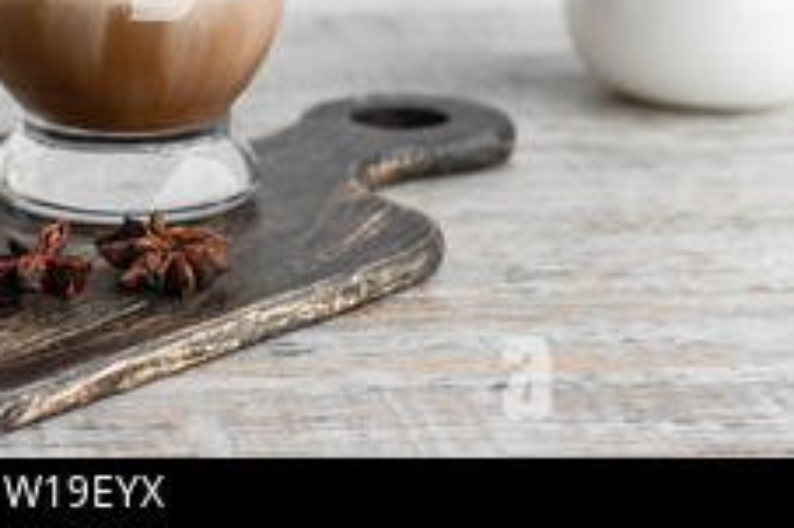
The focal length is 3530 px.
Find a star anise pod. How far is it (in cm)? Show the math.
Pixel: (166, 253)
Edge pixels: (96, 246), (225, 260)
Apparent span = √((225 − 96)² + (260 − 246)²) = 130 px
Actual span ≈ 2.8 cm
Distance from the camera = focal length × actual span / apparent span = 3530 × 2.8 / 130 = 76.0 cm
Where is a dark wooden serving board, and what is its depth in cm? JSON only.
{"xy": [36, 337], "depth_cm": 72.1}
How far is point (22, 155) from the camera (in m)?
0.83
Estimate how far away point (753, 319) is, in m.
0.75
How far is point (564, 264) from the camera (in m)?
0.79
